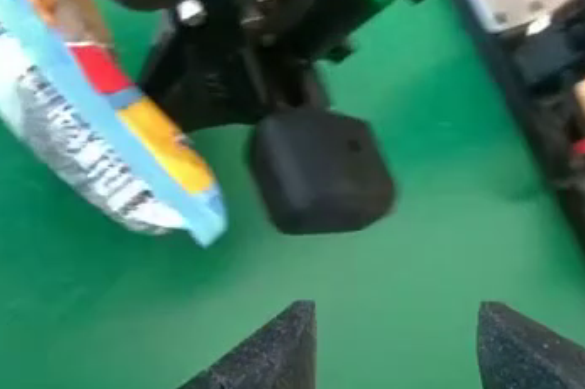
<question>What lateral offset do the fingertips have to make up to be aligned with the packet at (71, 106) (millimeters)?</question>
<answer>87 to the left</answer>
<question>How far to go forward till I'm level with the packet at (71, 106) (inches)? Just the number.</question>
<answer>2.2</answer>
